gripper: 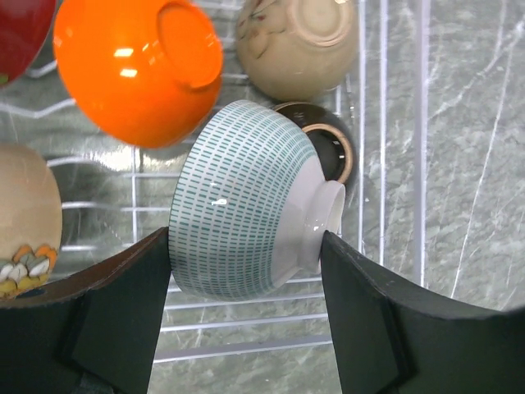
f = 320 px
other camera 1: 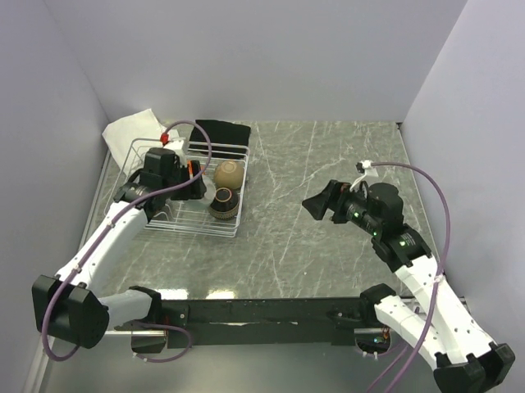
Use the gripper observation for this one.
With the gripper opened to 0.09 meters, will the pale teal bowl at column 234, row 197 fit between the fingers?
yes
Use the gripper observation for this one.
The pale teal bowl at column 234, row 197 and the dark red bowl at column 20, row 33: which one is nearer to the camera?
the pale teal bowl
